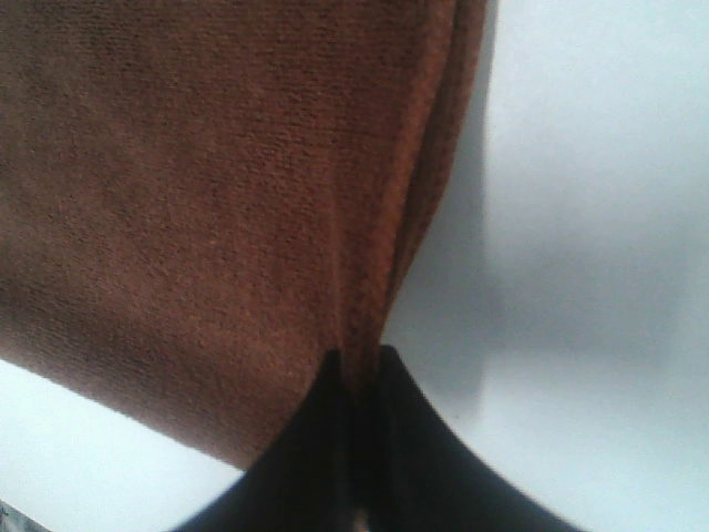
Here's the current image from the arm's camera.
How much distance separates the camera from the spot at pixel (84, 161)? 0.161 m
Give me the depth of the cloth seen at (222, 200). 0.143 m
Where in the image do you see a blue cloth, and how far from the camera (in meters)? blue cloth not visible
